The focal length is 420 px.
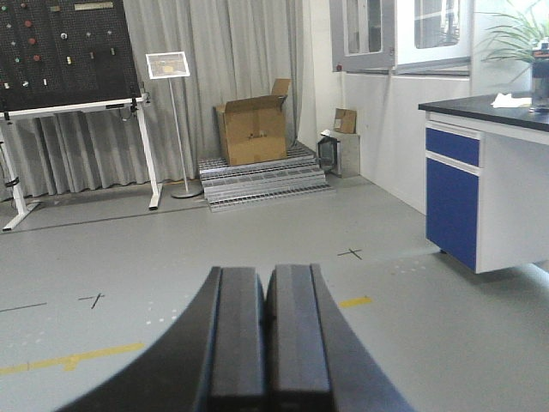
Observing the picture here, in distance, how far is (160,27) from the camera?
3.547 m

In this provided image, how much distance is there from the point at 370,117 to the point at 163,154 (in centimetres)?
184.5

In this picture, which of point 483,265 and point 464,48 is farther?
point 464,48

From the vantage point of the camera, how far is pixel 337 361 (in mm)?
80

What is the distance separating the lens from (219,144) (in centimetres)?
398.2

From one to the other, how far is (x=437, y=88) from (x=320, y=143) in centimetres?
135.9

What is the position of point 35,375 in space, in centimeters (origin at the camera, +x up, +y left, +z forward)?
(-68.4, 83.3, 154.3)

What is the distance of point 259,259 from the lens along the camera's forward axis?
2260 millimetres

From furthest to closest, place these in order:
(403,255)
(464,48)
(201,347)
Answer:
(403,255)
(464,48)
(201,347)

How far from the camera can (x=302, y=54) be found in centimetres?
383.8

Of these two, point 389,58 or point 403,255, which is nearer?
point 403,255

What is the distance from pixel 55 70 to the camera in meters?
2.924

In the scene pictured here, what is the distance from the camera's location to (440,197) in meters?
1.958

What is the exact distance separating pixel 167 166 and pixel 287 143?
114.3 centimetres

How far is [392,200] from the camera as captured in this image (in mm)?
2952

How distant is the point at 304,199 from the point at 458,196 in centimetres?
141.8

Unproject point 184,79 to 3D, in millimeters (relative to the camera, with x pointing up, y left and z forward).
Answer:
(947, 707, 3728)

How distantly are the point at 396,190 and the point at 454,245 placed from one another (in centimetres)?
113.1

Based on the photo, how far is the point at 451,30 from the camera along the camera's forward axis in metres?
1.934

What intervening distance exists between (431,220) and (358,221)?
63.5cm

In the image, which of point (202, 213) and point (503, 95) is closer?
point (503, 95)

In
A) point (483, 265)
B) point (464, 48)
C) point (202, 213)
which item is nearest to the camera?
point (483, 265)

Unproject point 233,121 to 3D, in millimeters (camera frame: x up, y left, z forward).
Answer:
(518, 248, 3333)
